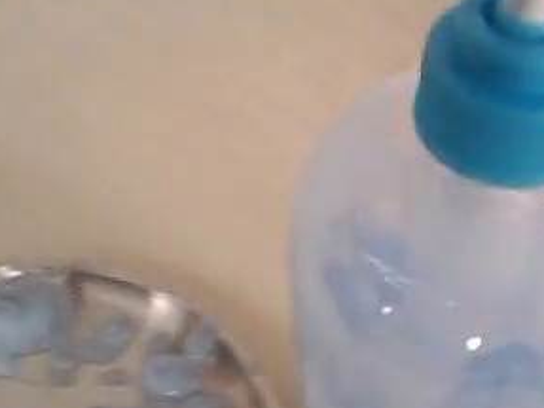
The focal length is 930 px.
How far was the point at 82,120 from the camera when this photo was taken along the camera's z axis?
1.524 feet

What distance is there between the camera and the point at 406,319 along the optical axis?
179 mm

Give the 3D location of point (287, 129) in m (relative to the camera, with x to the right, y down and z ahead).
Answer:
(0.007, -0.036, 0.454)

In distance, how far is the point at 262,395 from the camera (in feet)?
1.132

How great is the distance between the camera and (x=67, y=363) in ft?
1.230

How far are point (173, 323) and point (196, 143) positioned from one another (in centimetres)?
10.9

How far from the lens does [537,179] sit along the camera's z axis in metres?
0.163

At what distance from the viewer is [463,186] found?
0.561ft

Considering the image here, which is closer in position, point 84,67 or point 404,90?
point 404,90

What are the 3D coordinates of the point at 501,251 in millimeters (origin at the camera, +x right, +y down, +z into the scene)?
(42, 9, 170)

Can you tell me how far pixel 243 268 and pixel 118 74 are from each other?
0.471ft

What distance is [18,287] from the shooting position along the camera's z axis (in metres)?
0.395

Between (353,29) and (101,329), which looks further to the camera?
(353,29)

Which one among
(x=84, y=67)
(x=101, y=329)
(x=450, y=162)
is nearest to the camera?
(x=450, y=162)

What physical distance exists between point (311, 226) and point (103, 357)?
0.199 m

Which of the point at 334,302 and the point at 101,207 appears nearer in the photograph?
the point at 334,302

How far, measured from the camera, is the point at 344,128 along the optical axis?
20.7 centimetres

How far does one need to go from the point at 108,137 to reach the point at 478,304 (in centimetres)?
31.0

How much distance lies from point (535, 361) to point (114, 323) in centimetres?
23.6

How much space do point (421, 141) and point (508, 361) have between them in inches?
1.78

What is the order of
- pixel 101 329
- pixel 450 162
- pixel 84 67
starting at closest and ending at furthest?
pixel 450 162 → pixel 101 329 → pixel 84 67

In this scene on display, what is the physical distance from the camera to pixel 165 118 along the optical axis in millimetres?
463

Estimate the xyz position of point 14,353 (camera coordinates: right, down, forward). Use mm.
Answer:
(-101, 59, 380)
